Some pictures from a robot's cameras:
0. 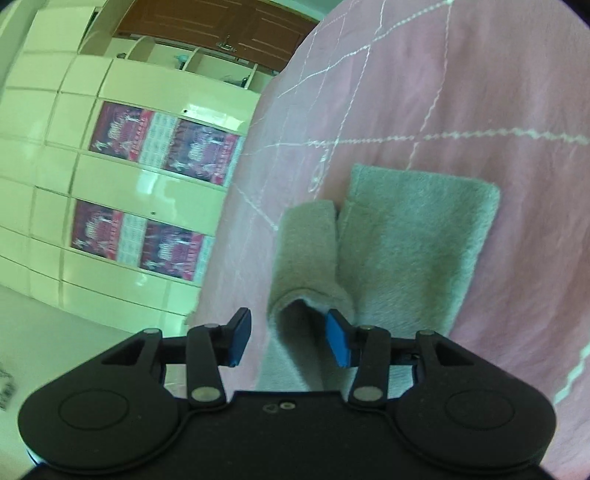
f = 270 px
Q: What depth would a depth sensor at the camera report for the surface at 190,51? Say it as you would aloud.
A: One hundred eighty-one centimetres
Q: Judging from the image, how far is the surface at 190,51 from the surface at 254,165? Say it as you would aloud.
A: One hundred ninety-seven centimetres
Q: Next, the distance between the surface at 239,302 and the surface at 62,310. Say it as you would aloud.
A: Two hundred twenty-seven centimetres
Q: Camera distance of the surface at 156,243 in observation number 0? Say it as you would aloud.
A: One hundred eighty-seven centimetres
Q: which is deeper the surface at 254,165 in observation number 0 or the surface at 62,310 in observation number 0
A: The surface at 62,310 in observation number 0
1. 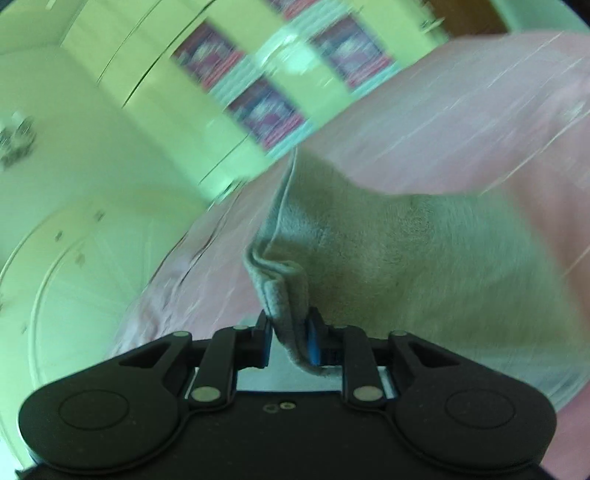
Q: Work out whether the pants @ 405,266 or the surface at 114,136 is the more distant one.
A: The surface at 114,136
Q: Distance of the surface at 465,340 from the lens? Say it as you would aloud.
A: Fourteen centimetres
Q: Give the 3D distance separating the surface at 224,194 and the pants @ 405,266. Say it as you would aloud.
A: Two hundred eight centimetres
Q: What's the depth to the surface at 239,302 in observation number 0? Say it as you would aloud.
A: Fifty-one centimetres
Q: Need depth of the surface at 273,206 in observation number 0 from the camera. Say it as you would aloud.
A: Forty-five centimetres
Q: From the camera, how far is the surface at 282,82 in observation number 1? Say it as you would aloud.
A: One hundred sixty-two centimetres
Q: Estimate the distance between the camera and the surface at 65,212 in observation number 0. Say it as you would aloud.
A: One hundred fifty-eight centimetres
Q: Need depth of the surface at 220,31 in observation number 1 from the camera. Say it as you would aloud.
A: One hundred forty-one centimetres
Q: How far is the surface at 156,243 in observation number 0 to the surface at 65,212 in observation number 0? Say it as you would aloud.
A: Eighty-one centimetres
